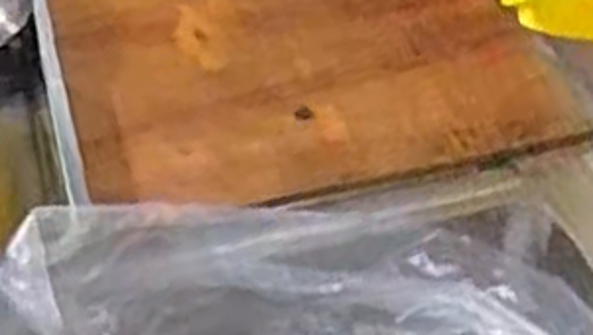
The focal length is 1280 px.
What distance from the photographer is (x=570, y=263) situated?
917mm

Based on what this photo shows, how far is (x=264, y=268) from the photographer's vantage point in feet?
2.917

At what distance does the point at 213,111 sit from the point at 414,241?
7.10 inches

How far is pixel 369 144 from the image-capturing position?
0.944m

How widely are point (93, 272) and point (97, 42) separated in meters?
0.225

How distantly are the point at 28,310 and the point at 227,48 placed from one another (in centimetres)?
29.6

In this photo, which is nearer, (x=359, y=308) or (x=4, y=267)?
(x=4, y=267)

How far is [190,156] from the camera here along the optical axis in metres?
0.936

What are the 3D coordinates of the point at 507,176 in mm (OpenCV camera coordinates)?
(153, 6, 936)

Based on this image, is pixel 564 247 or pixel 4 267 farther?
pixel 564 247

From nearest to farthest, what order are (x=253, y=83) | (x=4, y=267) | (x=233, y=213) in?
(x=4, y=267) → (x=233, y=213) → (x=253, y=83)

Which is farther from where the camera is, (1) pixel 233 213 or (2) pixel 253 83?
(2) pixel 253 83

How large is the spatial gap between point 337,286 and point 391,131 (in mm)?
129

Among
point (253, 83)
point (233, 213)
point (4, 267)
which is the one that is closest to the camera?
point (4, 267)

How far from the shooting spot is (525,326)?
88.6cm

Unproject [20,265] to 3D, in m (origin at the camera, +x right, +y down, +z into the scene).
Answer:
(-0.173, 0.061, 0.799)

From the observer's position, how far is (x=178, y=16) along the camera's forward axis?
1025 mm

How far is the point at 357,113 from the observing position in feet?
3.160

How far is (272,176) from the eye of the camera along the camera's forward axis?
92.8cm

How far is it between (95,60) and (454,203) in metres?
0.297

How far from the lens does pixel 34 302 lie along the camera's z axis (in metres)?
0.804

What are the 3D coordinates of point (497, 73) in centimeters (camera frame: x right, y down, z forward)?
(15.4, -7.2, 98.8)

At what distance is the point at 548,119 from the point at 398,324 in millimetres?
187
